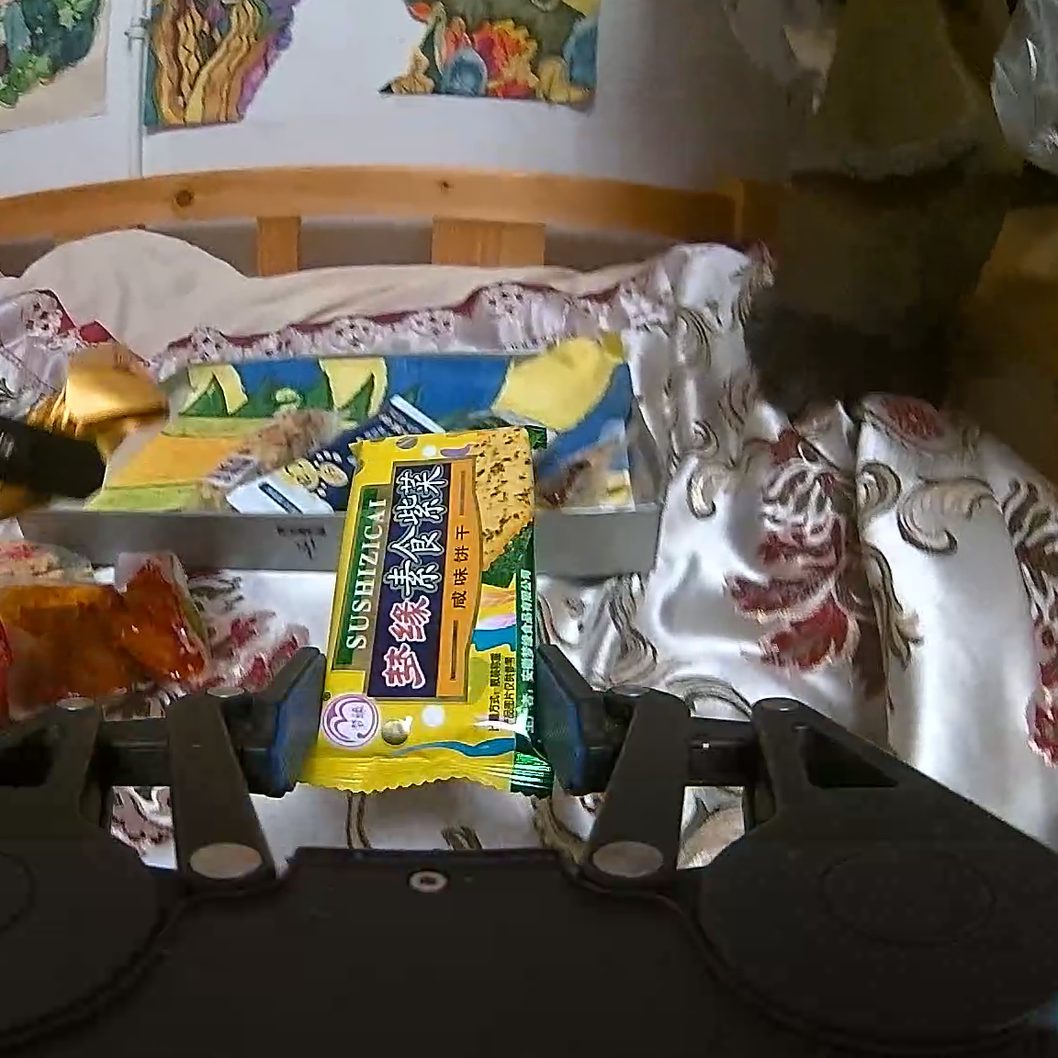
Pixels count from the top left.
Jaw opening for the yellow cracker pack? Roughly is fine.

Close to 4 cm.

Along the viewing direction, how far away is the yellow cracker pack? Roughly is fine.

It's 14 cm away.

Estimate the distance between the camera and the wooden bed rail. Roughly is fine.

Roughly 67 cm from the viewpoint.

